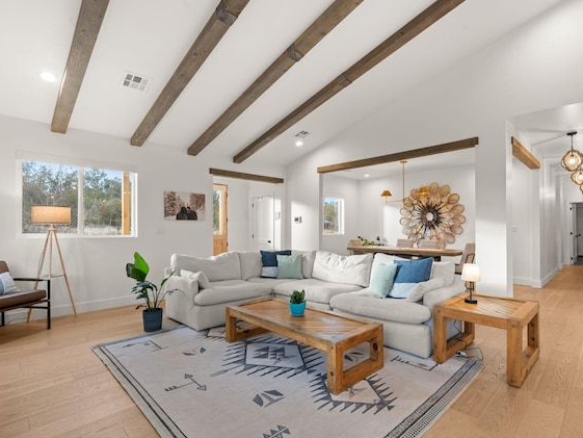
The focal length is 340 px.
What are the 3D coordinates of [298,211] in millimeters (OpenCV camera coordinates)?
(166, -158, 7355)

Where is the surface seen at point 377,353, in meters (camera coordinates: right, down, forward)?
(0.74, 1.14, 2.82)

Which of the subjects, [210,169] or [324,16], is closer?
[324,16]

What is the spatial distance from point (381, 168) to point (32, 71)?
6623 millimetres

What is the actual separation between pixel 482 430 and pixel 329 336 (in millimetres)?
1096

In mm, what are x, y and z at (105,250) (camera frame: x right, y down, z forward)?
(-2798, 471, 5168)

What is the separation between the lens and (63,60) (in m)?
3.59

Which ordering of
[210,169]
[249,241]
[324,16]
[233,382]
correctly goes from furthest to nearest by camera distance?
[249,241] > [210,169] > [324,16] > [233,382]

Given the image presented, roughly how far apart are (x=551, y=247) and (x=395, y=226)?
3.49 metres

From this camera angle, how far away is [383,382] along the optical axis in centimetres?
257

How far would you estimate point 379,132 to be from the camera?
597cm

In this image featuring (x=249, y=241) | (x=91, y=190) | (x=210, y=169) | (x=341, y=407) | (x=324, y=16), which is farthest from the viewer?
(x=249, y=241)

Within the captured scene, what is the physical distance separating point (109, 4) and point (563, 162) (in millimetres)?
6392

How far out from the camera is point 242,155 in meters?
6.52

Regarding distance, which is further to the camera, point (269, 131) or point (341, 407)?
point (269, 131)

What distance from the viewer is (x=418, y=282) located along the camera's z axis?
347 centimetres

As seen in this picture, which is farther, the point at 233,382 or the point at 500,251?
the point at 500,251

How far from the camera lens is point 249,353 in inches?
126

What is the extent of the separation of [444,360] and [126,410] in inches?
99.2

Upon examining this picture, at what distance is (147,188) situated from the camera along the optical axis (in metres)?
5.60

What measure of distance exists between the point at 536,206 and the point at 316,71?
4.92 metres

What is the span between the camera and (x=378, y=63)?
468 cm

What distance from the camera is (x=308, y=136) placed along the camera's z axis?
646 centimetres
